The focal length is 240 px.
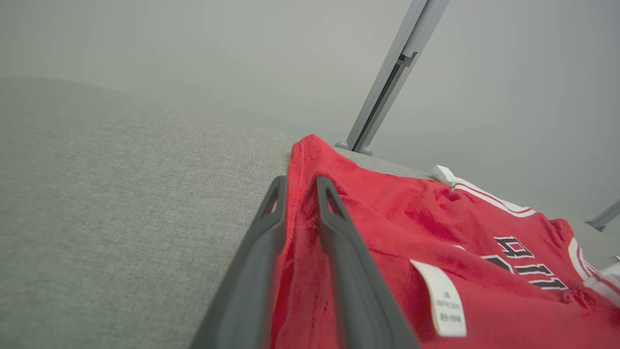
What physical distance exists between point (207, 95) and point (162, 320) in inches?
21.56

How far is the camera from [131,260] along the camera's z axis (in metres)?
0.133

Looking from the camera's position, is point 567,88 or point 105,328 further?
point 567,88

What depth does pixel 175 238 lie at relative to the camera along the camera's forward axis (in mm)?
152

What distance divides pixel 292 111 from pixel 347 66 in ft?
0.560

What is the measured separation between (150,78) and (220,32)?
0.665ft

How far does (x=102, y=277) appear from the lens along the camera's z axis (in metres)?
0.122

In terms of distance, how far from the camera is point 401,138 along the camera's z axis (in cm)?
67.1

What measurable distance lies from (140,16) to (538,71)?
92.8cm

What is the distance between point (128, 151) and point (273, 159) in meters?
0.133

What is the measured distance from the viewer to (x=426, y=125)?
2.137 feet

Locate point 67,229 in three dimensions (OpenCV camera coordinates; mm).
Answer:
(-145, 38, 135)

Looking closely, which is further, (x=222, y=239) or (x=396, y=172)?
(x=396, y=172)

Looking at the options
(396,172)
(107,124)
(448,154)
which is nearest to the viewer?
(107,124)

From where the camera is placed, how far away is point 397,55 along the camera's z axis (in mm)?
544

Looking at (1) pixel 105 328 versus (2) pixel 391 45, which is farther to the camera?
(2) pixel 391 45

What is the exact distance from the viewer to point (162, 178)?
0.191 m

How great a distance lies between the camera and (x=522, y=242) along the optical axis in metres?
0.256

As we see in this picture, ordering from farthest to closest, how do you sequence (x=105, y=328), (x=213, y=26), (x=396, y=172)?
(x=213, y=26) > (x=396, y=172) > (x=105, y=328)

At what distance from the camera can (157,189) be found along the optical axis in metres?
0.180

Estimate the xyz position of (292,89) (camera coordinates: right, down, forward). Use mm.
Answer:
(-41, -187, 573)

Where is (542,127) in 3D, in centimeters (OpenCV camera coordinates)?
(67.1, -11.3, 65.8)

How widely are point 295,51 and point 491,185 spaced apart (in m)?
0.749
